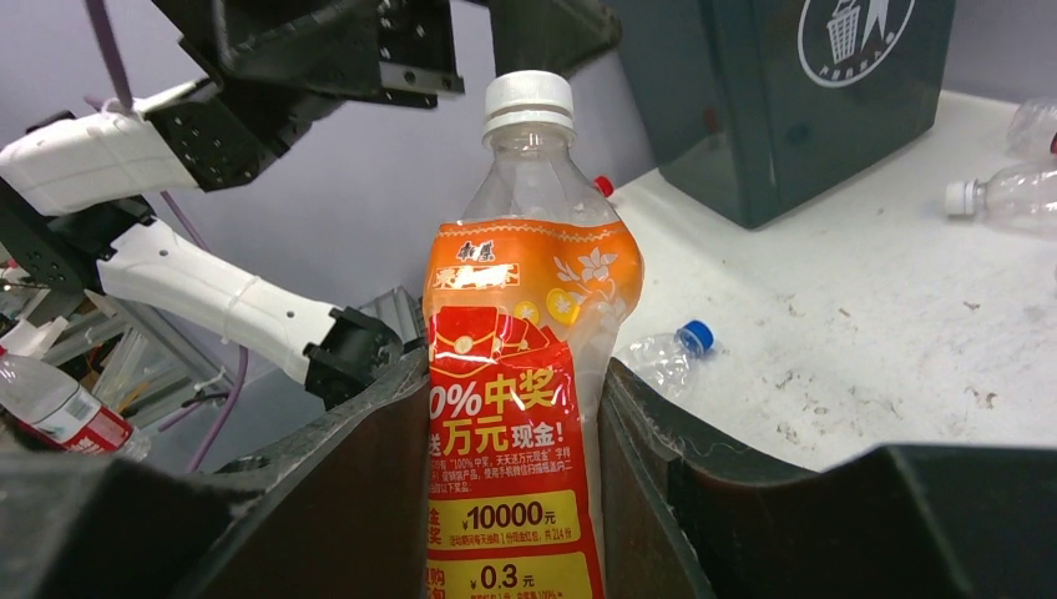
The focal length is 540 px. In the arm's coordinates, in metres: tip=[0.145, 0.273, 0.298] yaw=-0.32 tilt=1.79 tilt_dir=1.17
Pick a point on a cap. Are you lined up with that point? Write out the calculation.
Cap: pixel (530, 94)
Where the gripper would land, going straight down: (513, 364)
Offset right in the image ≈ 0.025 m
Offset up in the image ≈ 0.057 m
Image right, in the arm's axes = (cos(yaw), sin(yaw)) = (cos(-0.32), sin(-0.32)) = (0.949, -0.315)
Image up, in the arm's axes = (-sin(yaw), cos(yaw)) = (0.315, 0.949)
Move = offset right × image right + offset up × image up = 0.025 × (0.949, -0.315) + 0.057 × (0.315, 0.949) = (0.042, 0.046) m
New position = tip + move = (0.145, 0.273) + (0.042, 0.046) = (0.187, 0.319) m
Length of the move = √(0.042² + 0.046²) = 0.062 m
Lined up (within 0.02 m)? 0.062 ≥ 0.02, so no
